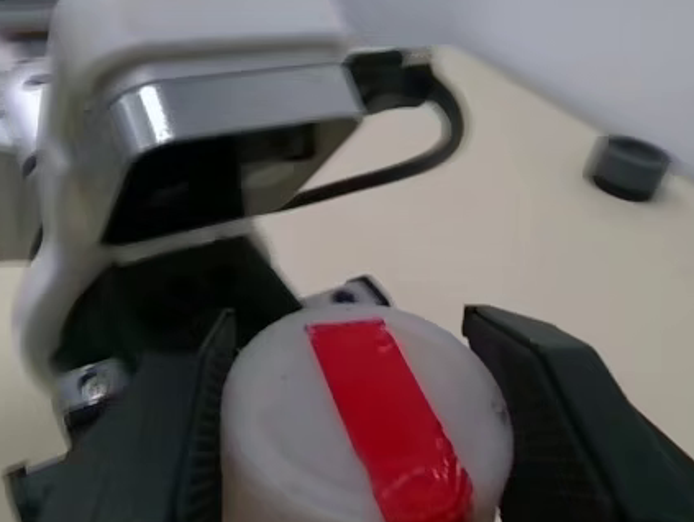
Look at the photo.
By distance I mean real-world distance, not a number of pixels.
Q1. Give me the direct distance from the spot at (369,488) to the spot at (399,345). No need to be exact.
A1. approx. 2 centimeters

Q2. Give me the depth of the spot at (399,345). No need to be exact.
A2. approx. 9 centimeters

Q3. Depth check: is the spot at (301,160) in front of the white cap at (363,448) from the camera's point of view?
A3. no

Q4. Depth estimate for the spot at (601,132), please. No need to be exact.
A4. approx. 66 centimeters

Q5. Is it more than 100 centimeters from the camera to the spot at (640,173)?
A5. no

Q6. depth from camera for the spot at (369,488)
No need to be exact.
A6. approx. 7 centimeters

